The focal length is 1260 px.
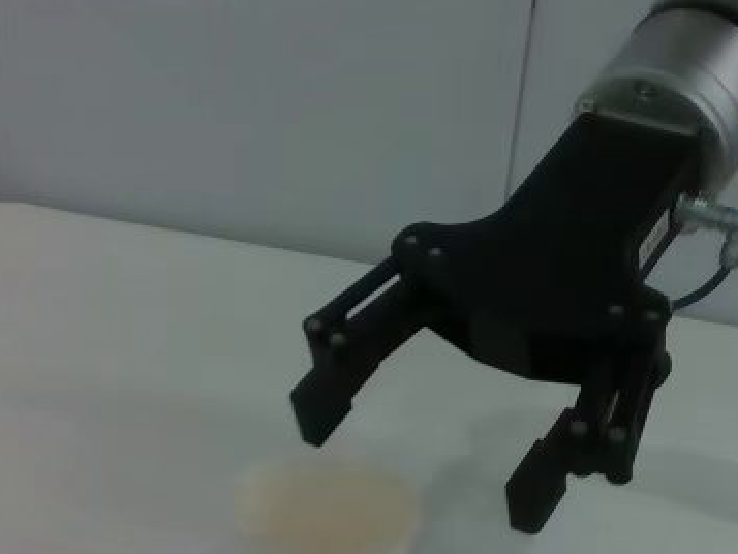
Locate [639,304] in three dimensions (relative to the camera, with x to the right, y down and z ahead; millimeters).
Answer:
(84, 9, 387)

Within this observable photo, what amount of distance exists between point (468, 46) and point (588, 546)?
1.189 ft

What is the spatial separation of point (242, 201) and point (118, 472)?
324mm

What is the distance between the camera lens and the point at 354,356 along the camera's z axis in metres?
0.420

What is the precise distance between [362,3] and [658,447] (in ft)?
1.125

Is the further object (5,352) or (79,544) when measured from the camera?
(5,352)

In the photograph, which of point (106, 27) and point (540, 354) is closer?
point (540, 354)

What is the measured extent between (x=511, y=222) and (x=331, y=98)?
45.6 cm

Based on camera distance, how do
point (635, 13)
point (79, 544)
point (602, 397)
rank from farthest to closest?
point (635, 13) > point (79, 544) > point (602, 397)

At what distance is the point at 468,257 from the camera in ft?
1.341

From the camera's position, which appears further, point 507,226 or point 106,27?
point 106,27

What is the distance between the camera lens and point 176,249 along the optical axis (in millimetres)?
887

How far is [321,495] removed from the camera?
480mm

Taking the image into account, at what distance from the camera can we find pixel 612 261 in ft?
1.310

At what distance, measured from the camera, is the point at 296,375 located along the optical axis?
0.730 meters

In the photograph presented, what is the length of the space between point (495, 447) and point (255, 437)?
13.0cm

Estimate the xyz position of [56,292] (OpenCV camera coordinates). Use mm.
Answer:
(-194, 10, 795)

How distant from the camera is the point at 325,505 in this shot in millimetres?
479

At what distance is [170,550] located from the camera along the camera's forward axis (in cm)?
55.7

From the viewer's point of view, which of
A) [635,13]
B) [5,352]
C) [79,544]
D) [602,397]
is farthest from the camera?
[635,13]

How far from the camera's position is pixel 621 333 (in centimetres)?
38.3

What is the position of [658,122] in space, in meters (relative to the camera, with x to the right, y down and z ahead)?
(0.101, -0.054, 0.441)

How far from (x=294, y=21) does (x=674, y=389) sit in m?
0.341
